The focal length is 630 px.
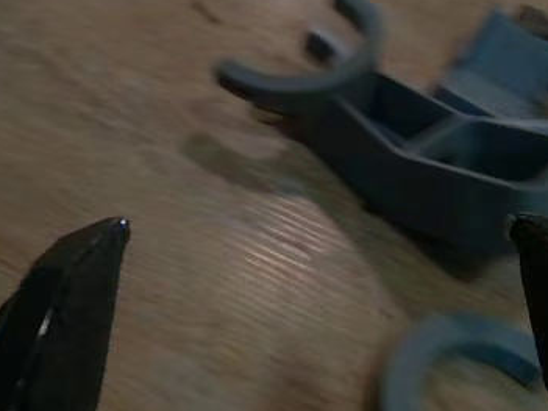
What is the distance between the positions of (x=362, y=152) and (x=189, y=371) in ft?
0.32

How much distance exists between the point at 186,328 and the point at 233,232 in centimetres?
3.8

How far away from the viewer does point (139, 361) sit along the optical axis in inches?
6.04

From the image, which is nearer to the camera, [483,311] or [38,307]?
[38,307]

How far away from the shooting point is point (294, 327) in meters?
0.17

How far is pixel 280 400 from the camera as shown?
156mm

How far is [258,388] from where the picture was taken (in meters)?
0.16

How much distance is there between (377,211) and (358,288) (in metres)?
0.04

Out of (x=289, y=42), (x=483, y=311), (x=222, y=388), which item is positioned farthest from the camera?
(x=289, y=42)

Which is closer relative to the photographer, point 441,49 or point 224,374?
point 224,374

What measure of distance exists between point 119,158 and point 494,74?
0.611 feet

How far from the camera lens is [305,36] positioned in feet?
0.95

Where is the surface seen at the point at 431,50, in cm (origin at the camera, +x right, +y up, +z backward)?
(8.0, 7.8, -31.7)

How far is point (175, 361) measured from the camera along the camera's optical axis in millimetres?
156

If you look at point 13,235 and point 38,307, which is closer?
point 38,307

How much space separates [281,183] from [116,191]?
0.06m

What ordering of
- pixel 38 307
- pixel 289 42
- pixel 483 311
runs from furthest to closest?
1. pixel 289 42
2. pixel 483 311
3. pixel 38 307

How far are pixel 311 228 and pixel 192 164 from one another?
4.4 cm

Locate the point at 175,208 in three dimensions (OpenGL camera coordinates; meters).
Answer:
(-0.030, -0.001, -0.193)

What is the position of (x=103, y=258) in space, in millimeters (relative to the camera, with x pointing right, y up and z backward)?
(-25, -8, -95)

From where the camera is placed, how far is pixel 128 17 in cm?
26.3

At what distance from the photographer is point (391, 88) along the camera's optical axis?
232 millimetres

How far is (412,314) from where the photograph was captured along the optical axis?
18.9cm
